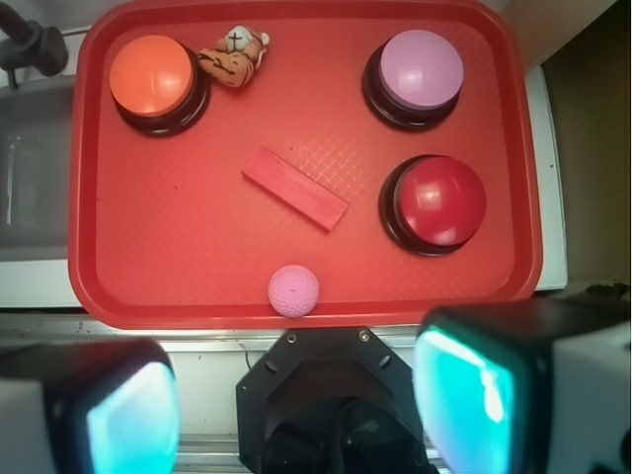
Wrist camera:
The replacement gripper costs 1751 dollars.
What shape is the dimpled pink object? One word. Sphere
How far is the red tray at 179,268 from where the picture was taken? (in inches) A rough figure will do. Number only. 11
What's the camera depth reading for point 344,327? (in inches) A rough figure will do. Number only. 11
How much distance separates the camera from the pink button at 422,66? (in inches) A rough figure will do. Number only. 10
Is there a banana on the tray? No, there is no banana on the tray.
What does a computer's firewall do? It filters network traffic to block unwanted connections.
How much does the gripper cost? 1751 dollars
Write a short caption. A robot gripper hovers over a red tray holding three domed buttons, a block, a ball and a small striped figure.
